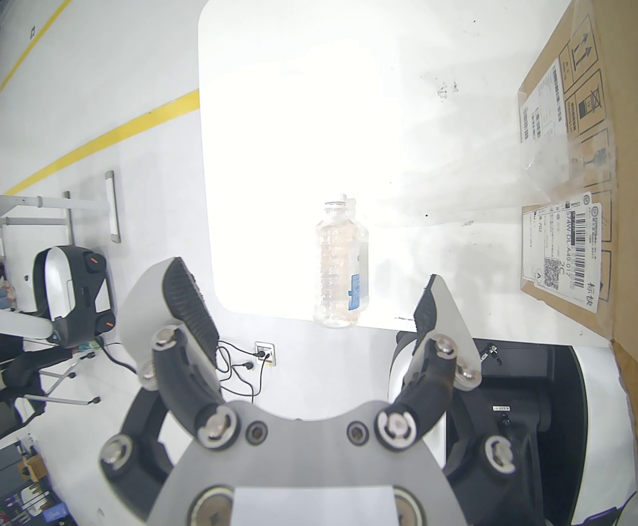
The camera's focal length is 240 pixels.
**Depth ordering question: the point at (131, 369) in front of the point at (368, 118) relative to the camera? Yes or no?**
no

**Depth ordering question: the point at (65, 75) in front of the point at (115, 33) relative to the camera? Yes or no?**
no

**Depth ordering question: the point at (66, 288) in front of the point at (130, 418) relative to the camera? Yes or no?**
no

**How much is the distance from the point at (115, 33) to the point at (131, 369)? No need to be exact.**
2.3 meters

